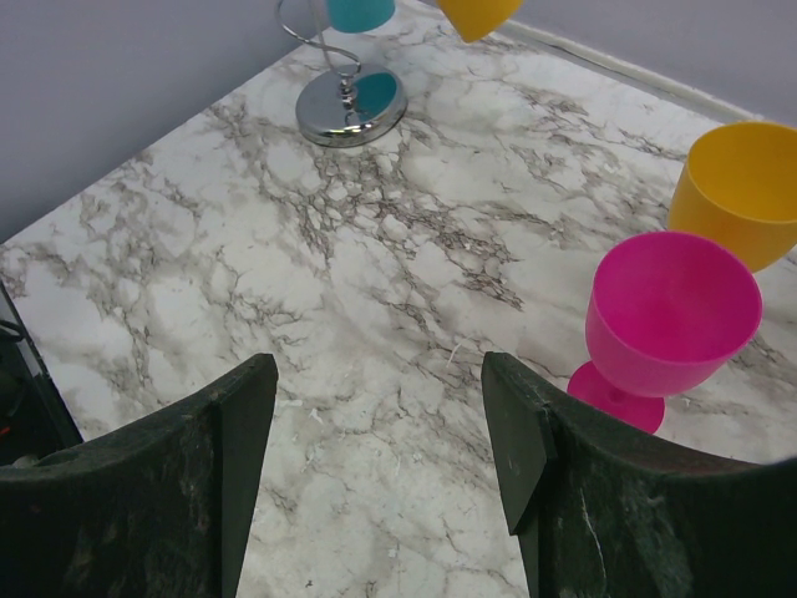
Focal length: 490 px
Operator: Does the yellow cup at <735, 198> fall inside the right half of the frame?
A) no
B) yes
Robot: B
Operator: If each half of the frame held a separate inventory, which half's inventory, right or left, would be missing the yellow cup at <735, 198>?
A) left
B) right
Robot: A
